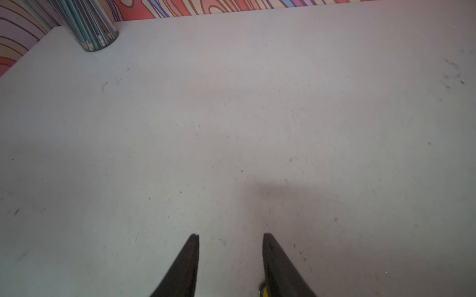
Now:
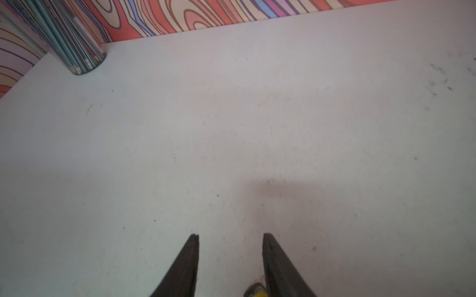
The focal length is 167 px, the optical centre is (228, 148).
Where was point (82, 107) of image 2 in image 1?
[96, 83]
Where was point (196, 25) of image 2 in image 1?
[212, 9]
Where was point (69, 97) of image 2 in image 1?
[82, 73]
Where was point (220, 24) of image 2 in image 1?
[236, 9]
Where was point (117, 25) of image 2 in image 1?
[129, 4]
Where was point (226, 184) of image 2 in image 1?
[245, 160]
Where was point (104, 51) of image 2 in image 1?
[117, 29]
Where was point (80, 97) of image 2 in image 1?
[94, 73]
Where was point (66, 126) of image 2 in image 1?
[81, 101]
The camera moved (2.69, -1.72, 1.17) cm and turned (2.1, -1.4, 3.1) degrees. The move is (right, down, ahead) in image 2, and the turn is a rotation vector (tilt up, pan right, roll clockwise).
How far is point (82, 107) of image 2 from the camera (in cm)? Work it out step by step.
Same point in image 1: (96, 83)
Lens distortion: small
Without the rotation = (96, 83) rotated by (-2.1, 1.4, -3.1) degrees = (101, 98)
Parallax in x = 101 − 82 = 19 px
Pixels from centre = 101 − 228 = -127 px
Depth = (focal length × move right − pixels from centre × move ahead) ÷ parallax = (167 × 2.69 − (-127) × 1.17) ÷ 19 = (449.23 − (-148.59)) ÷ 19 = 597.82 ÷ 19 = 31.5 cm
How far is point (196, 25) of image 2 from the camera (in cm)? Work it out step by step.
Same point in image 1: (212, 9)
Lens distortion: small, but non-square pixels can throw off triangulation
Depth by eye ≈ 38.6 cm
